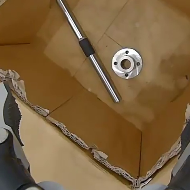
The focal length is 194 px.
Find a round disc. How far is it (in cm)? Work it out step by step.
Location: (126, 64)
Edge pixels: (116, 52), (138, 74)
Size in pixels = sqrt((138 - 116)^2 + (74 - 52)^2) = 31 px
Real size: about 5.9 cm
Depth = focal length * real size / size in pixels = 194 * 5.9 / 31 = 36.9 cm
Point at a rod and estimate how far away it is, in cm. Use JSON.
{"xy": [88, 49], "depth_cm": 36.8}
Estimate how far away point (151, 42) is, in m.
0.354
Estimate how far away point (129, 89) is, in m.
0.376
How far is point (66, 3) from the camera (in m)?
0.369
